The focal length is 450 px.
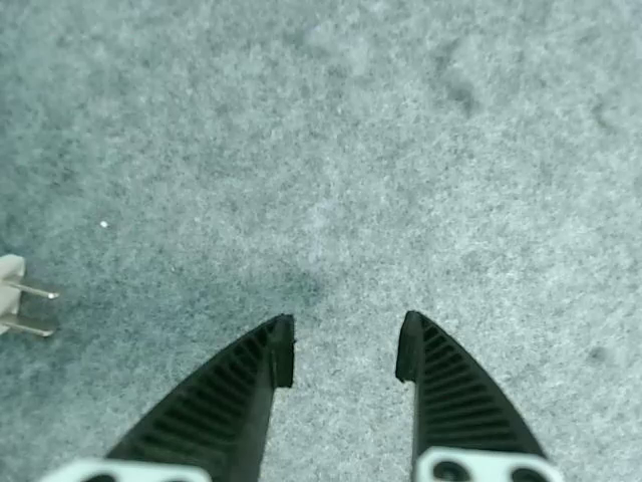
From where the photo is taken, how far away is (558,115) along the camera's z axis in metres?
0.151

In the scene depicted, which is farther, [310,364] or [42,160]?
[310,364]

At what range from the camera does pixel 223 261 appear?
5.64 inches

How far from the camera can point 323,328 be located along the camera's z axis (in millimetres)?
151

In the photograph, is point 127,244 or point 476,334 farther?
point 476,334

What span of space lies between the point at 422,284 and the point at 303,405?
0.058 meters

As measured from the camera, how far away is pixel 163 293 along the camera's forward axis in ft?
0.467

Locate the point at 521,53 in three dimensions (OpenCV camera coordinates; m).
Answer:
(0.061, -0.060, 0.147)

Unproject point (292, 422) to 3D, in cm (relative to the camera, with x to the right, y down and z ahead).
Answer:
(-1.4, 6.1, 15.4)

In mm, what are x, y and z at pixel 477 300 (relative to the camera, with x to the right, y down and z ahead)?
(50, 21, 157)

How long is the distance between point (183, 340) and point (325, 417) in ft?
0.179

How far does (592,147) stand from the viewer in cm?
15.4

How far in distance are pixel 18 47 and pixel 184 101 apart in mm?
46

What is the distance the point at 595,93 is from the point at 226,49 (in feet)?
0.396

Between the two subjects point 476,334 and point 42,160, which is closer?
point 42,160

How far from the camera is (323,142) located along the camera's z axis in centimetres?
14.2

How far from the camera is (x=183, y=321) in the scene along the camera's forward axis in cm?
14.4

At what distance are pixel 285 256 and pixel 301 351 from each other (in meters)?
0.033

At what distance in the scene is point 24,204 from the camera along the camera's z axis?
133 millimetres

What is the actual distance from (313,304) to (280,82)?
0.232ft

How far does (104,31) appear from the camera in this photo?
0.129m
